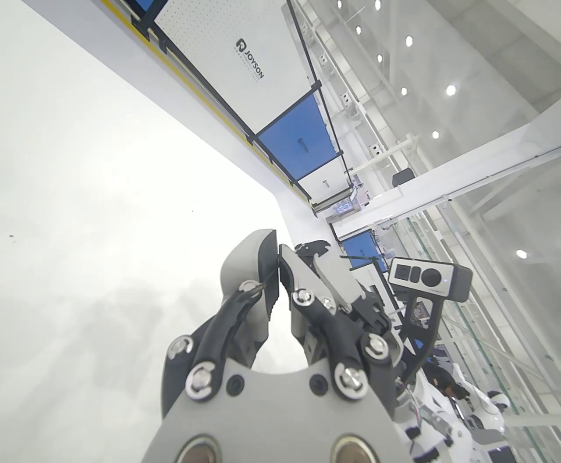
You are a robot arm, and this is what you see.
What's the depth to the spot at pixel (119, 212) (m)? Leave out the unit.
0.233
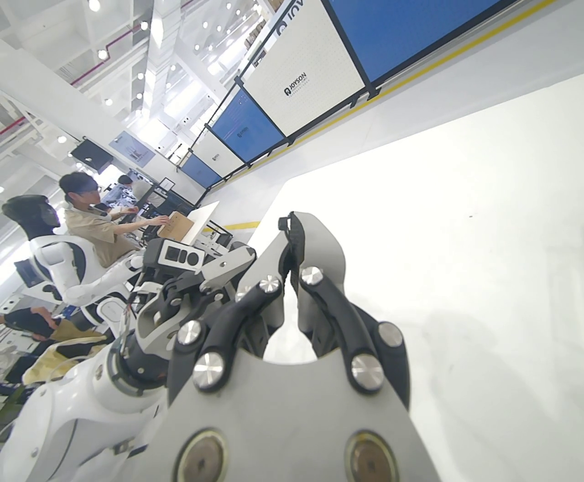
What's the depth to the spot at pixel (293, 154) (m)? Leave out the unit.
2.673
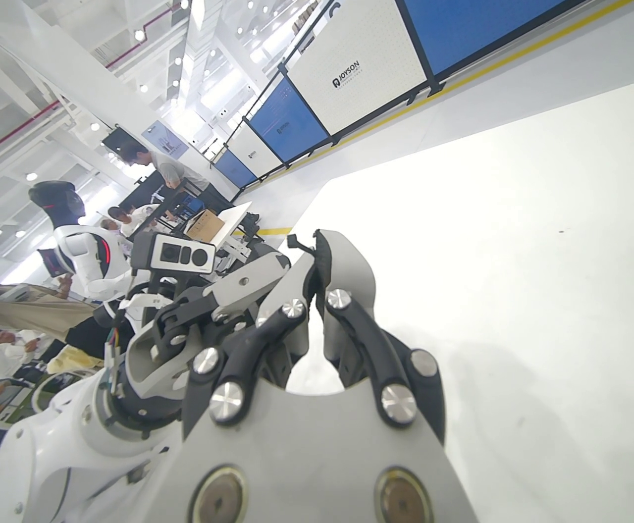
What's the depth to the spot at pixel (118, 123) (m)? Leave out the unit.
3.961
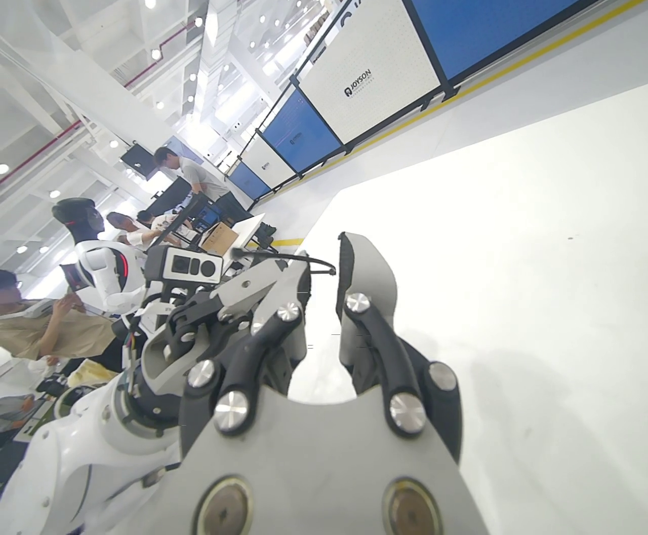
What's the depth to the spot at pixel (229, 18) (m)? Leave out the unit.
3.821
